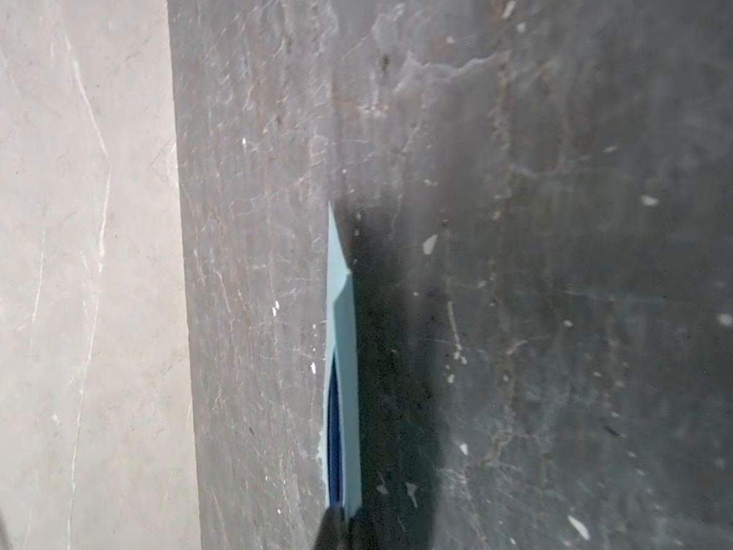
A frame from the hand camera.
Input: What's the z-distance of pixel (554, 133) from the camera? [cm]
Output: ~12.4 cm
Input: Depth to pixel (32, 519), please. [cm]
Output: ~46.2 cm
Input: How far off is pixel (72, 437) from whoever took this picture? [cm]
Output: ~46.2 cm
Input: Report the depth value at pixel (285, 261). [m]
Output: ~0.264 m
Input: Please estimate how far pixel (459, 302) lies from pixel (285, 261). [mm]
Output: ~137 mm
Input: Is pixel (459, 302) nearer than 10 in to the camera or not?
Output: yep
